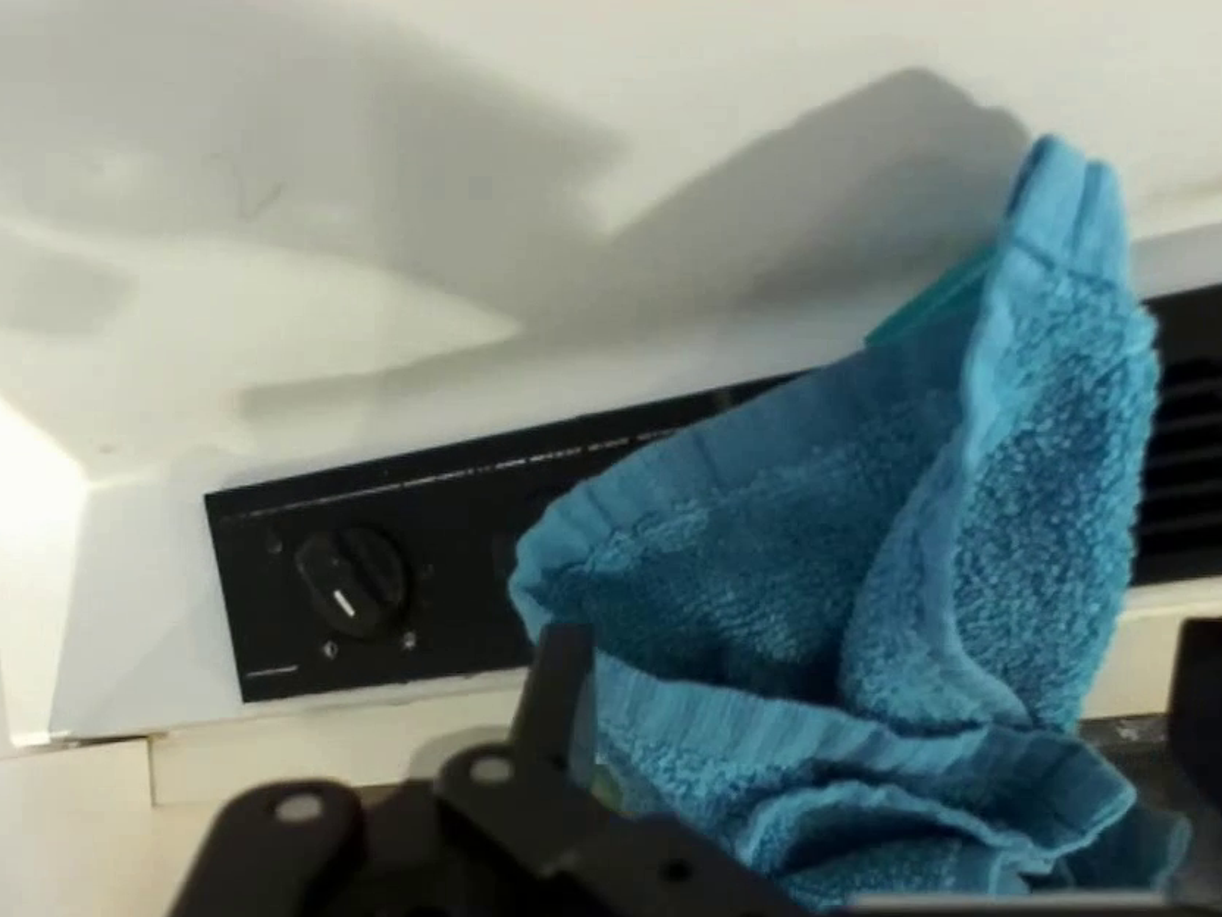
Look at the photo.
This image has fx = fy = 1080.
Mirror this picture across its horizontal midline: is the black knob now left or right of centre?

left

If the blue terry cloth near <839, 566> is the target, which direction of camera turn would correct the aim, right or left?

right

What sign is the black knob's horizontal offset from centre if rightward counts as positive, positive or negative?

negative

